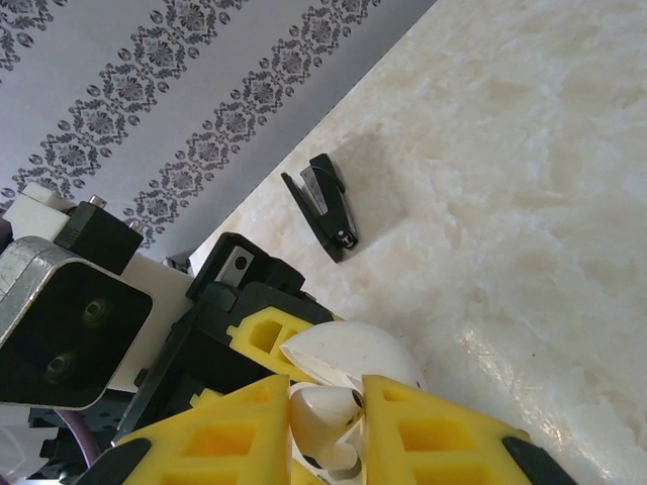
Operator: Tell me how far into the scene the spot at (333, 306) sits, measured from the camera.
Robot: about 41.1 centimetres
Operator: Tell me how far into the scene the spot at (66, 457) sits, measured from the camera.
Robot: about 33.5 centimetres
Operator: Tell me how far into the scene the spot at (245, 90) sits, measured from the camera.
Robot: about 56.9 centimetres
